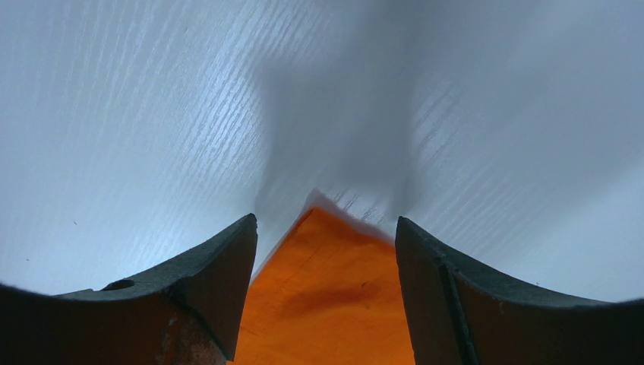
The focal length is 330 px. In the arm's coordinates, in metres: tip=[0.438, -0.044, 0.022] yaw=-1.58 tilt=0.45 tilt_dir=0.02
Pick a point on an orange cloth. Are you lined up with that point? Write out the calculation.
Orange cloth: at (325, 311)
Going straight down, the gripper lands at: (325, 218)
Offset right in the image: about 0.001 m
Offset up in the image: about -0.062 m
Image right, in the arm's axes = (cos(yaw), sin(yaw)) = (cos(-1.58), sin(-1.58)) = (-0.009, -1.000)
Image up, in the arm's axes = (-sin(yaw), cos(yaw)) = (1.000, -0.009)
Move = offset right * image right + offset up * image up = 0.001 * (-0.009, -1.000) + (-0.062) * (1.000, -0.009) = (-0.062, 0.000) m
New position = tip + move = (0.438, -0.044) + (-0.062, 0.000) = (0.376, -0.044) m
Distance to move = sqrt((-0.062)^2 + 0.000^2) = 0.062 m
Lined up (within 0.02 m)? 0.062 >= 0.02, so no
